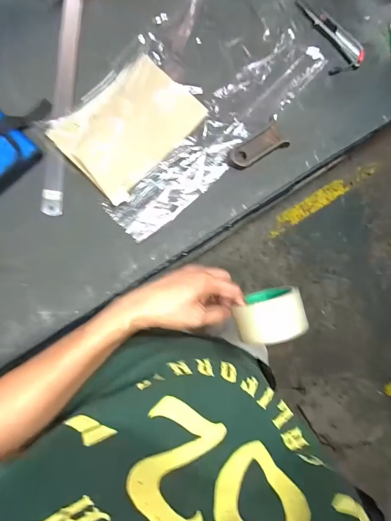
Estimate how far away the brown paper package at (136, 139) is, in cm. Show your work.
Opposite edges: (79, 170), (171, 78)
Real size ≈ 23.4 cm
Apparent size = √((171 - 79)² + (170 - 78)²) = 130 px
Focal length ≈ 290 px
Depth = focal length × real size / apparent size = 290 × 23.4 / 130 = 52.2 cm
